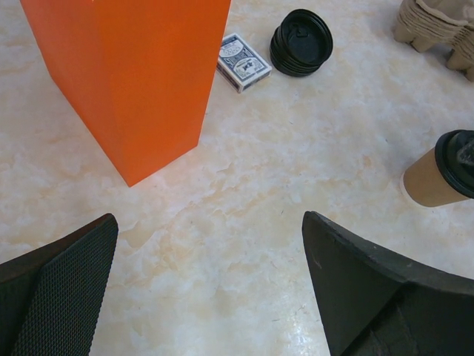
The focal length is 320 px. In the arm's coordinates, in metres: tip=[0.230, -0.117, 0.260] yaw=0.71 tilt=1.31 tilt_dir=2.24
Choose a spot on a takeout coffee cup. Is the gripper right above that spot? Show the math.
Takeout coffee cup: pixel (429, 180)
Spot straight below the gripper: (179, 285)
Offset right in the image: about 0.318 m
Offset up in the image: about 0.126 m
Image right, in the arm's axes = (cos(yaw), sin(yaw)) = (cos(0.71), sin(0.71)) = (0.758, 0.652)
Image up, in the arm's axes = (-sin(yaw), cos(yaw)) = (-0.652, 0.758)
Move = offset right * image right + offset up * image up = 0.318 * (0.758, 0.652) + 0.126 * (-0.652, 0.758) = (0.159, 0.303) m
Goal = tip + move = (0.230, -0.117) + (0.159, 0.303) = (0.389, 0.186) m
Distance to move = sqrt(0.159^2 + 0.303^2) = 0.342 m
Lined up (within 0.02 m)? 0.342 >= 0.02, so no
